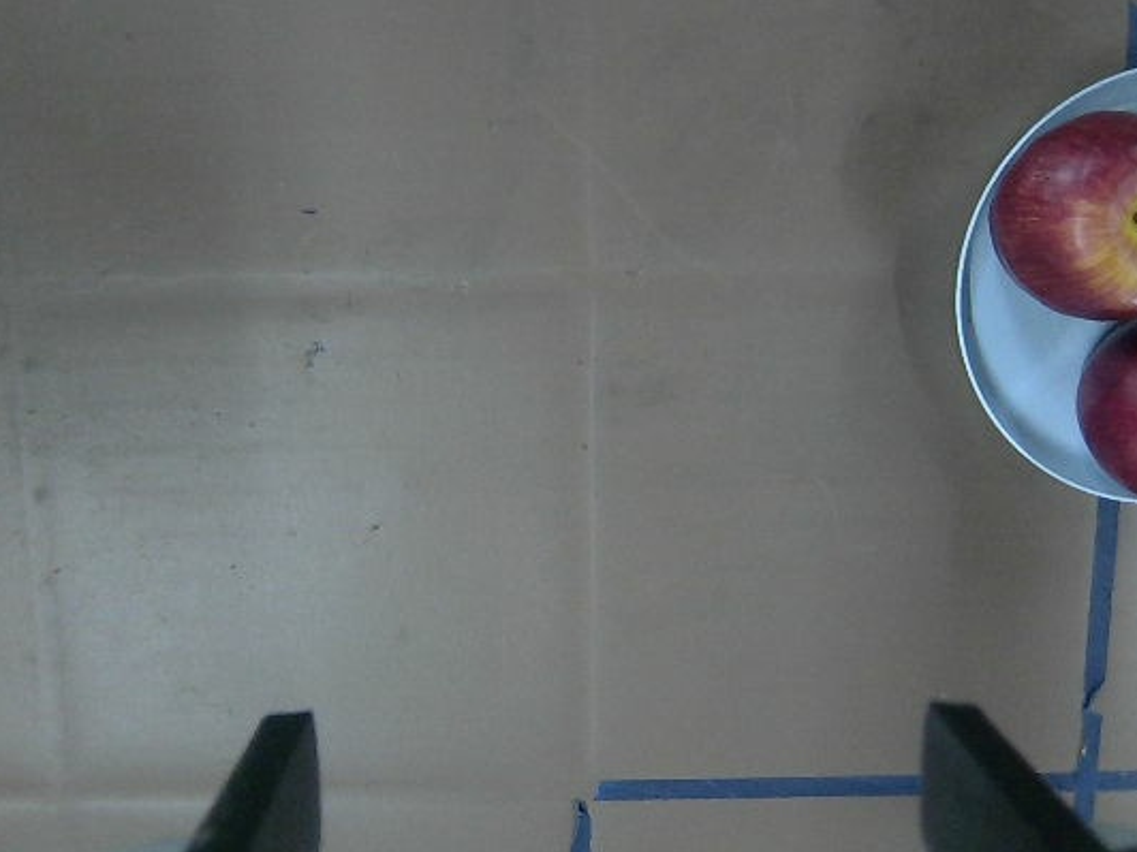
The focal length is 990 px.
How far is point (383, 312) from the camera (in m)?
0.430
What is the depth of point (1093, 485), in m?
0.419
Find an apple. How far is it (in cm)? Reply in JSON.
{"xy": [1103, 218], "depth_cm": 35.4}
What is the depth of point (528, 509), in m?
0.444
